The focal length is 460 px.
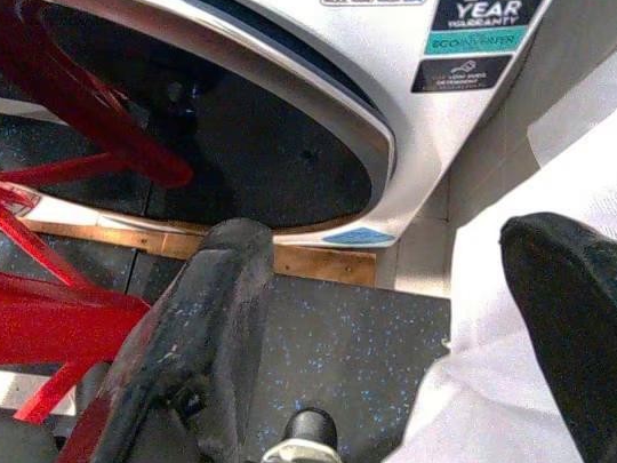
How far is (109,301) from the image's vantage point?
58.4 centimetres

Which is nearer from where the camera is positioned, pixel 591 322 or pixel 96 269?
pixel 591 322

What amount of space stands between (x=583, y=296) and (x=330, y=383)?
0.585 meters

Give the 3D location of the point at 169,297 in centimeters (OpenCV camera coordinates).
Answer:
(-2.0, 1.0, 6.7)

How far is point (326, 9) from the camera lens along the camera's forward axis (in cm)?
19.3

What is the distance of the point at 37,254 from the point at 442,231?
0.634 metres

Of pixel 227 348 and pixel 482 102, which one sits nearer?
pixel 227 348

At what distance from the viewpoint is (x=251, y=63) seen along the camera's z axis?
0.209 meters

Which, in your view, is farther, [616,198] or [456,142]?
[456,142]

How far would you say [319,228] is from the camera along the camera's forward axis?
53.7 centimetres

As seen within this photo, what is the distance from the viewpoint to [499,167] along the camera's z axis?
1.817ft

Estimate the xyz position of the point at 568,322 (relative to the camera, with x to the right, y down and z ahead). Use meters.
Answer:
(0.046, 0.016, 0.078)

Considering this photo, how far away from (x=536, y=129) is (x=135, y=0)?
271mm

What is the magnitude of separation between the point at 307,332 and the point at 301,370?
0.054 metres

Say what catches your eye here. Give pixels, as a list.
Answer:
- round dark window [234,136]

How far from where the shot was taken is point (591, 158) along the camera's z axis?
0.180 metres

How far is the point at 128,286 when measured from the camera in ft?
2.254

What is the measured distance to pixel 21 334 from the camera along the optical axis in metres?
0.437
